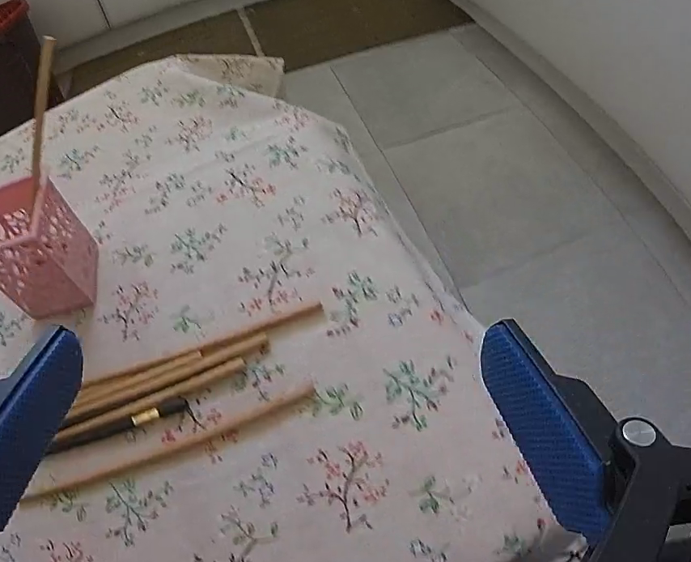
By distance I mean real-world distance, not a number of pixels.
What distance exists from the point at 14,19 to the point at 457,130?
0.939 meters

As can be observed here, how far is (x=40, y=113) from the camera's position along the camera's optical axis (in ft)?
0.972

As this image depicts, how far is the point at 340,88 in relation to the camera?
94.0 cm

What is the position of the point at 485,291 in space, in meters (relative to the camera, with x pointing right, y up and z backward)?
(0.189, -0.019, -0.659)

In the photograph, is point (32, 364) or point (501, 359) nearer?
point (32, 364)

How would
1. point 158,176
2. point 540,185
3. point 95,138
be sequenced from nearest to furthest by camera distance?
point 158,176, point 95,138, point 540,185

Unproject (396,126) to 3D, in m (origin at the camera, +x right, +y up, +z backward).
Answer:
(0.094, 0.271, -0.858)

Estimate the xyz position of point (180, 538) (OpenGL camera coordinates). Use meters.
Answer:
(-0.098, -0.170, -0.279)

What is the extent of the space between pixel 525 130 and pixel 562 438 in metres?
0.834

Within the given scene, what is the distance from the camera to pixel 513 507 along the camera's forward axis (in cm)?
27.1

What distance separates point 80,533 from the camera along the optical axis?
0.279m

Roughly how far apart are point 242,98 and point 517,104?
0.567 m

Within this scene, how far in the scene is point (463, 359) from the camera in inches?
12.96

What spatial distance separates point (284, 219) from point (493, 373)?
0.326 meters

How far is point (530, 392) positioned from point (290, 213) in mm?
344

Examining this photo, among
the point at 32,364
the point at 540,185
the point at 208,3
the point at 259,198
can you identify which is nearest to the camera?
the point at 32,364

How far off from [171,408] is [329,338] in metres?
0.122

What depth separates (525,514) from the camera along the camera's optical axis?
26.7 cm

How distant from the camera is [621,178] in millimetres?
729

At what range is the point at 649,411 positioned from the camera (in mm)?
527

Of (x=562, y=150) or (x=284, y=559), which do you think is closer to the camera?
(x=284, y=559)

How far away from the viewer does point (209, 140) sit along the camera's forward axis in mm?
492
